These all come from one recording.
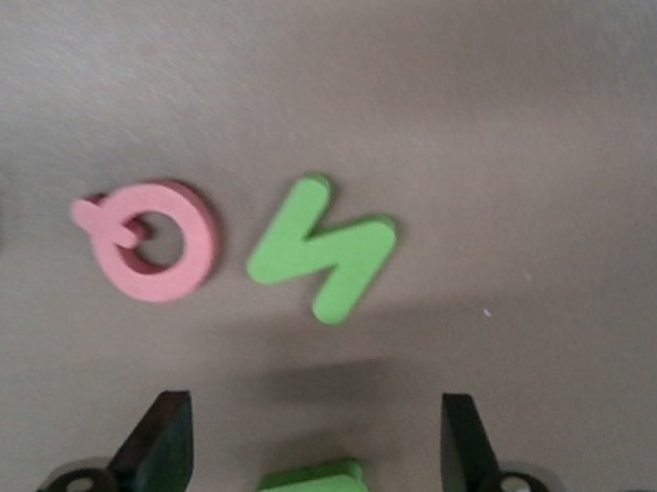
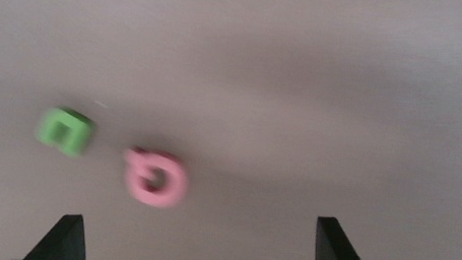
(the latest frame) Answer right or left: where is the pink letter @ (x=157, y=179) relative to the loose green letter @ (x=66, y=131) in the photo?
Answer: right
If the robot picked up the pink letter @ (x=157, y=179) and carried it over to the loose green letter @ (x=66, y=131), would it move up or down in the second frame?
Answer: up
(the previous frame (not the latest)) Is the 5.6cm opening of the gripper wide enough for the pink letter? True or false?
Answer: true
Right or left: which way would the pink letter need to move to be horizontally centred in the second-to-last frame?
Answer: right
